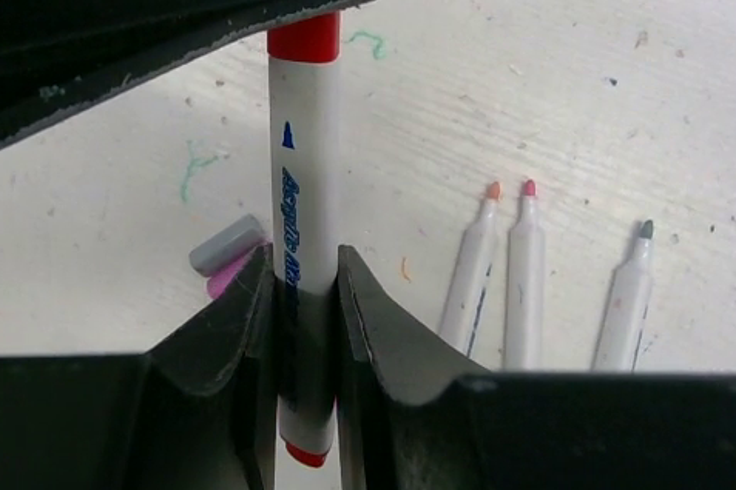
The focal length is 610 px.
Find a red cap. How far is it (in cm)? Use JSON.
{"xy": [310, 40], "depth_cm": 9.6}
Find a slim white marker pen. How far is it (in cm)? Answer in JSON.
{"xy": [304, 71], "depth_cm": 9.9}
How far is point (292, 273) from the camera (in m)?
0.12
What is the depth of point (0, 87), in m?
0.06
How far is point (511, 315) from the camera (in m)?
0.23
